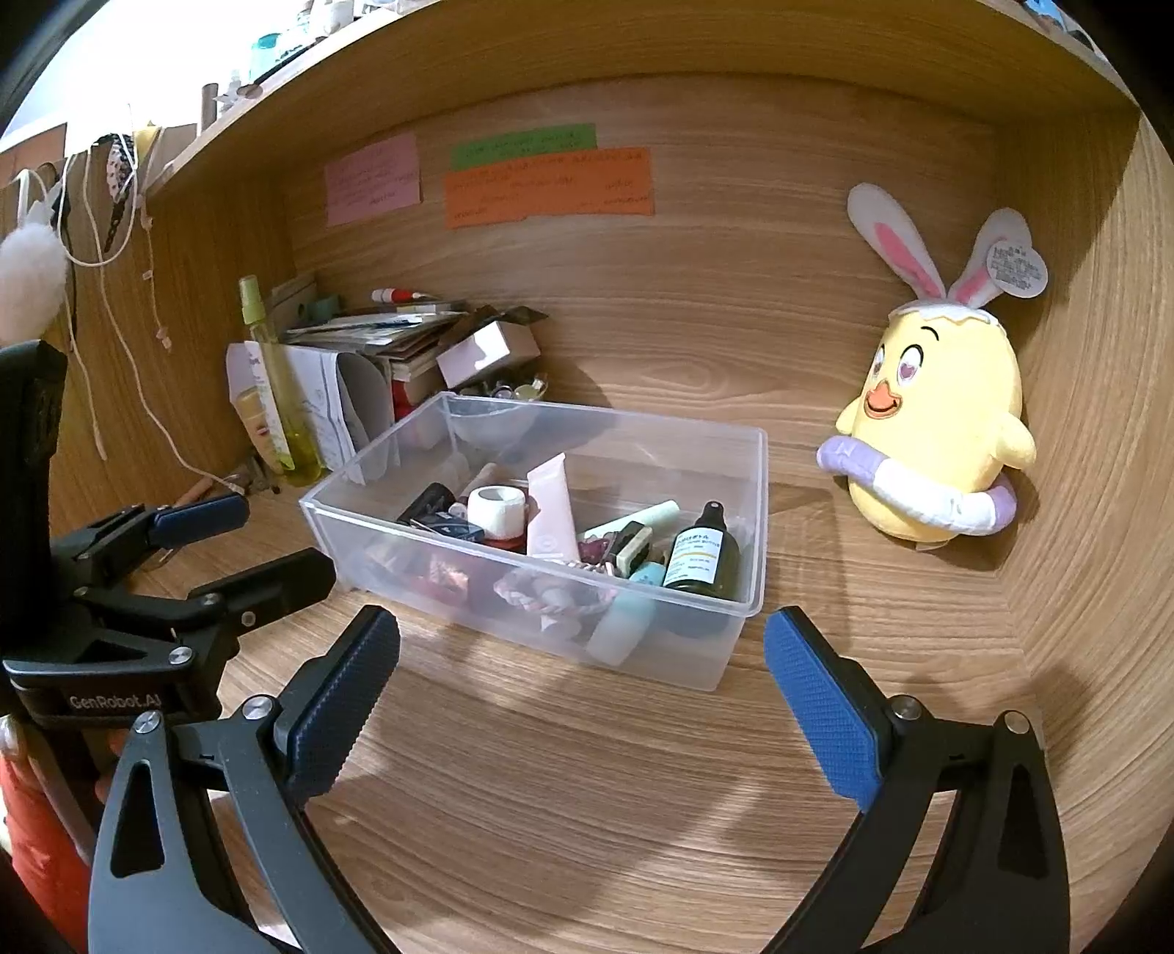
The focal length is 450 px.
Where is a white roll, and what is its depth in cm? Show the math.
Pixel: (495, 508)
Edge pixels: (467, 512), (525, 512)
Size in the image = 525 - 467 = 58 px
Actual size ≈ 3.8 cm
Distance from the camera = focal length × actual size / size in the image = 450 × 3.8 / 58 = 29.5 cm
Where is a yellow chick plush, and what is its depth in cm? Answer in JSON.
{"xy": [931, 428], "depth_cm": 21.7}
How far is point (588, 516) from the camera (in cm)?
34.0
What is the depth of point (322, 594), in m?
0.135
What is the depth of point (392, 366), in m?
0.382
